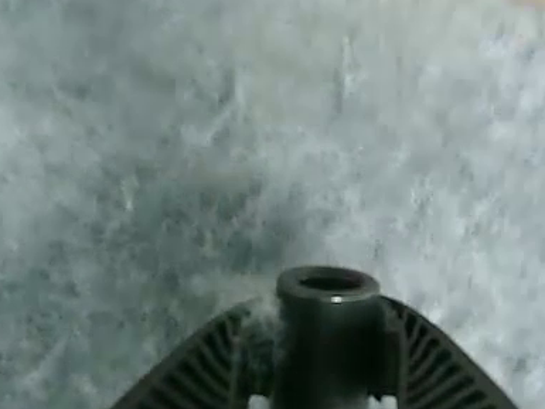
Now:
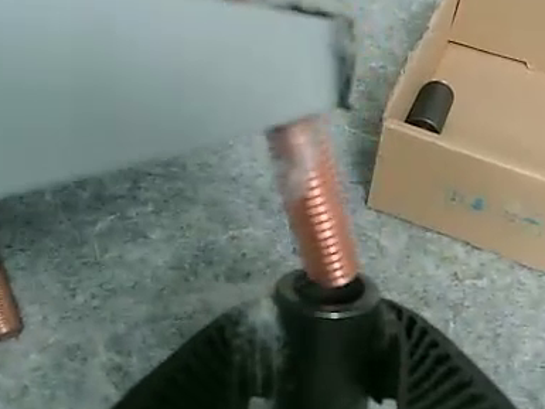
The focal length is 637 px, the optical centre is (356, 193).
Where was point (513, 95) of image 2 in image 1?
out of view
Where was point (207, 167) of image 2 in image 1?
out of view
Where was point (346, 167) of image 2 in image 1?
out of view
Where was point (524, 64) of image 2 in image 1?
out of view
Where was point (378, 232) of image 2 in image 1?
out of view
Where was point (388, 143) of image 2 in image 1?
out of view
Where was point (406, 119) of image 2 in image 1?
out of view
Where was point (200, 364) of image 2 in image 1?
on the gripper
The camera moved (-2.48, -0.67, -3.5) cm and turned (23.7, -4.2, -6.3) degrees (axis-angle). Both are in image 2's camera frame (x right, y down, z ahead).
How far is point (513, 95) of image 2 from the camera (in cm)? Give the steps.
Match in image 1: out of view, so can't triangulate
Depth by eye ≈ 36.0 cm
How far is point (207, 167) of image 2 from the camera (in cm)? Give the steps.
Match in image 1: out of view, so can't triangulate
Depth by eye ≈ 29.3 cm
